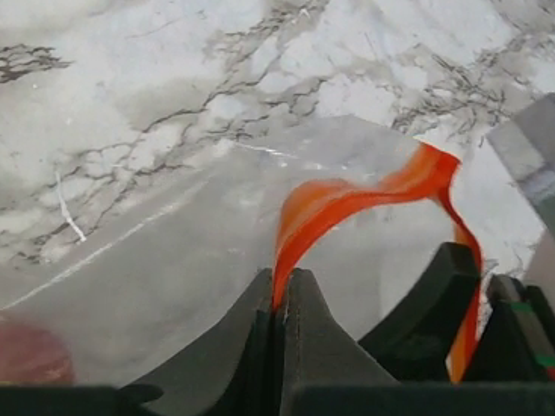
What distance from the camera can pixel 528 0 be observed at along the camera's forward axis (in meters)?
0.502

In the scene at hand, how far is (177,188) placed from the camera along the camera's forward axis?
299 millimetres

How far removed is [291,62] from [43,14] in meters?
0.137

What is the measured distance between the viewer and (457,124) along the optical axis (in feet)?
1.381

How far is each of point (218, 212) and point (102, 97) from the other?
3.13 inches

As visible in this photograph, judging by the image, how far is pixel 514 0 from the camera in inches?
19.30

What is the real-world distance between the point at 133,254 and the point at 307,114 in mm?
134

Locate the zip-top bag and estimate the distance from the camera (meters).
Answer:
(126, 276), 0.280 meters

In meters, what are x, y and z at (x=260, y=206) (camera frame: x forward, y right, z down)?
(0.322, -0.009, -0.001)

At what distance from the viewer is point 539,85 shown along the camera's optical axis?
48.7cm

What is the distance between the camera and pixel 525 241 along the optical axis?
1.436 feet

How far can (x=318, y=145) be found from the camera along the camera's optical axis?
13.83 inches

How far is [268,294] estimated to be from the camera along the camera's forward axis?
12.3cm

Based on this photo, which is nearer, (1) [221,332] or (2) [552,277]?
(1) [221,332]

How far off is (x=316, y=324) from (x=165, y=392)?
0.117 ft

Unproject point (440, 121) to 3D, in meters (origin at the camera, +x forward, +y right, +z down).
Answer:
(0.412, 0.115, -0.061)

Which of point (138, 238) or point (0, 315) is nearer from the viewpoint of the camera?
point (0, 315)

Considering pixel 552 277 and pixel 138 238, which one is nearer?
pixel 552 277
